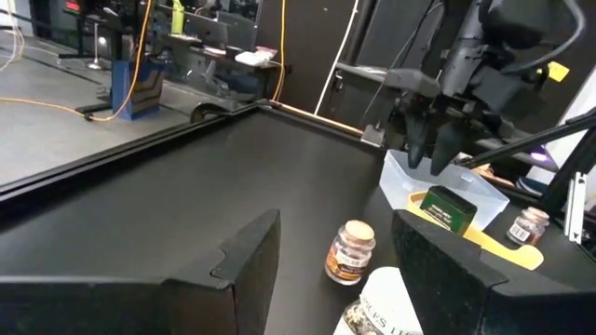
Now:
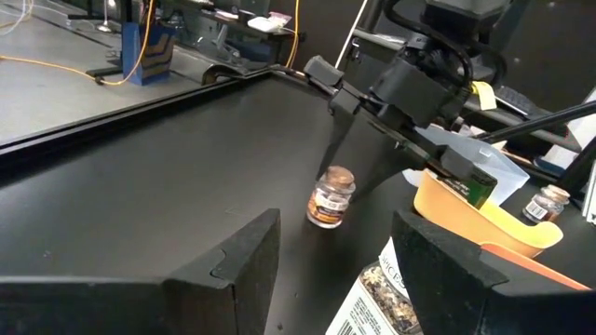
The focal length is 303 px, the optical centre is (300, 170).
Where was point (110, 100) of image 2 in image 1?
[99, 135]
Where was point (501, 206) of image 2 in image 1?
[484, 231]
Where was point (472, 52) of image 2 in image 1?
moved
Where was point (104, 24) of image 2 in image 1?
[94, 62]
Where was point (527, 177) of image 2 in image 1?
[507, 200]
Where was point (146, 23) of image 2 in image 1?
[136, 60]
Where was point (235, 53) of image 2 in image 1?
[223, 86]
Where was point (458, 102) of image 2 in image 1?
moved
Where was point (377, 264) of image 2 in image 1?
[359, 303]
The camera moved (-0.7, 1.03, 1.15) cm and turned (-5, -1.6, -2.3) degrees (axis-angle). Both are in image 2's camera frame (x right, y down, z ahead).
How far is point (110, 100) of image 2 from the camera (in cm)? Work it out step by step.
Match in image 1: (99, 135)
Lens distortion: small
Without the rotation = (99, 135) rotated by (5, 1.6, 2.3) degrees = (110, 101)
Parallax in y = 101 - 100 = 1 px, too small to triangulate
Depth by eye: about 231.7 cm
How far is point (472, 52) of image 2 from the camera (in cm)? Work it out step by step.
Match in image 1: it moved, so can't triangulate
Depth by eye: about 25.5 cm
